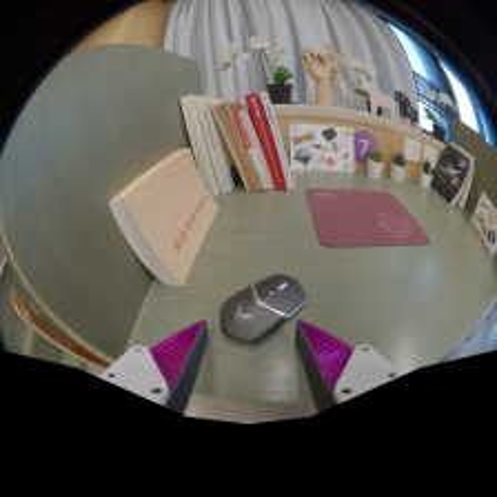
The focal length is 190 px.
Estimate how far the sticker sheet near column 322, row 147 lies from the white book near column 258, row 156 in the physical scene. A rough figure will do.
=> 25 centimetres
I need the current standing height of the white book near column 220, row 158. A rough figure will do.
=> 24 centimetres
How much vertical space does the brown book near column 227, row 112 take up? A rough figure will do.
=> 22 centimetres
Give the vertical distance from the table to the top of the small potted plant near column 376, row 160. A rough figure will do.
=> 9 centimetres
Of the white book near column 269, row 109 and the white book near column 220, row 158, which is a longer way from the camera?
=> the white book near column 220, row 158
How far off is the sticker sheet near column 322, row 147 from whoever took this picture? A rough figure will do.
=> 51 centimetres
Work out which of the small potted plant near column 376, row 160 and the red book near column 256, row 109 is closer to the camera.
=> the red book
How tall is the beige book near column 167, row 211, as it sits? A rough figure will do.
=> 15 centimetres
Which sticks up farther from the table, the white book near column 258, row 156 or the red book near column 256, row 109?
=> the red book
